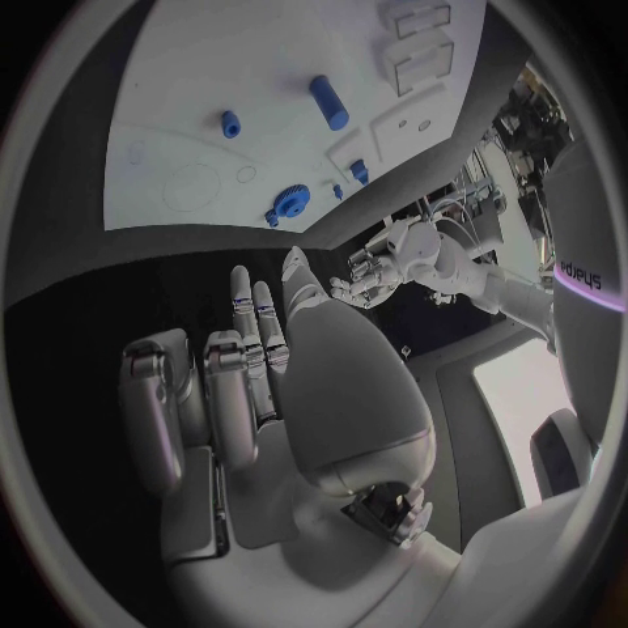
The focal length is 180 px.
camera proximity the spot at pixel <363, 204> vs the spot at pixel <336, 190> ... the spot at pixel <336, 190>
the spot at pixel <313, 123> distance to camera ... 0.136 m
the spot at pixel <306, 151> z distance from camera ... 0.174 m
farther object (the spot at pixel <240, 217> | the spot at pixel <254, 177>) ... the spot at pixel <240, 217>
depth to the spot at pixel <305, 200> ... 0.264 m
